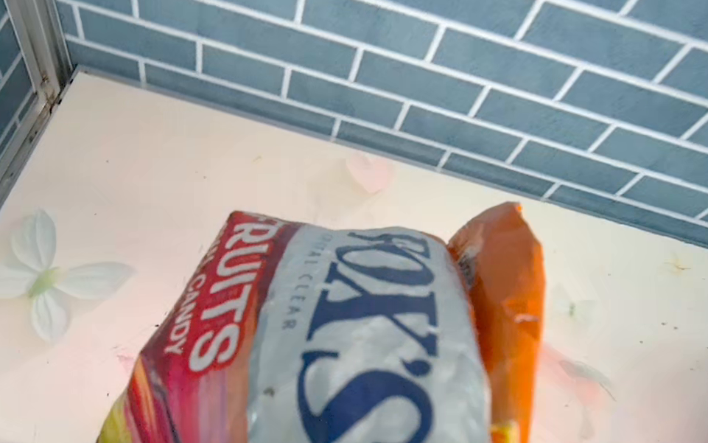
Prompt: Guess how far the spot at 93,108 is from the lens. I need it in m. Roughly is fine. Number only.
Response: 0.46

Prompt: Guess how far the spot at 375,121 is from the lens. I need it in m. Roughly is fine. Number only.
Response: 0.53

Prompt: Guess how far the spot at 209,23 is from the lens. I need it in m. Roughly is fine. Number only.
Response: 0.47

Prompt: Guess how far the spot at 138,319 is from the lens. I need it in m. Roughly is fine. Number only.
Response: 0.37

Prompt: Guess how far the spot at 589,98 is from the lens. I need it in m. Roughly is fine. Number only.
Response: 0.49

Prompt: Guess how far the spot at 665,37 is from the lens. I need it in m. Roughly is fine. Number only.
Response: 0.45

